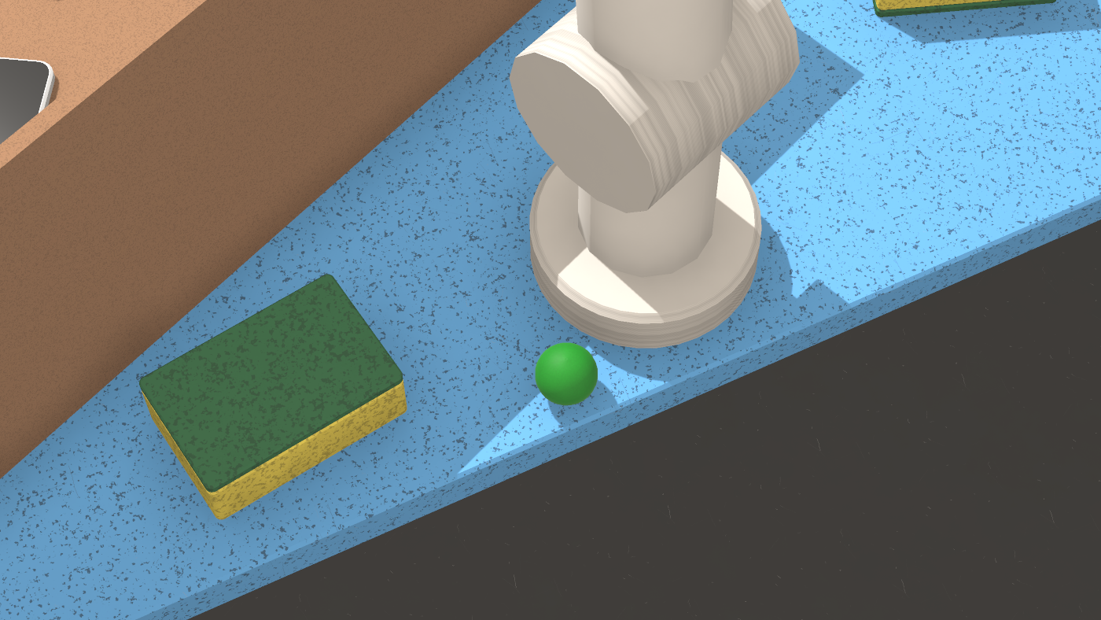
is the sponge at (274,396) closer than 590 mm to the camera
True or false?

false

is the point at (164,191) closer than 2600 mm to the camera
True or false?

true

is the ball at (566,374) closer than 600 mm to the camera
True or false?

false

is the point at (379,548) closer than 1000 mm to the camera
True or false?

false

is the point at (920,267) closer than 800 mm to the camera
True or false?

false

